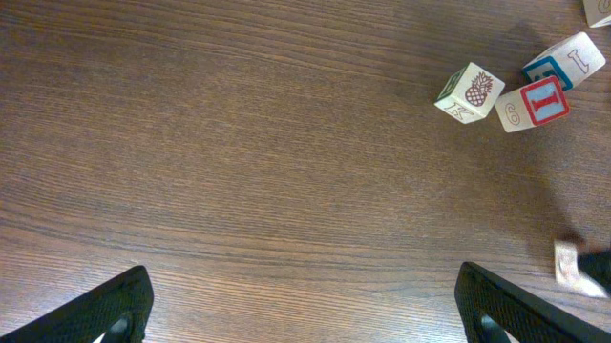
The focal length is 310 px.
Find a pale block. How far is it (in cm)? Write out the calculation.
Location: (571, 60)
Edges: (551, 48), (577, 84)
Size in pixels = √((577 − 551)² + (84 − 48)²) = 44 px
Actual size ≈ 3.3 cm
Depth = focal length × actual size ÷ size in pixels = 310 × 3.3 ÷ 44 = 23.2 cm
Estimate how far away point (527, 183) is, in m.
0.252
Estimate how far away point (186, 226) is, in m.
0.244
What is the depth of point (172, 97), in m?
0.247
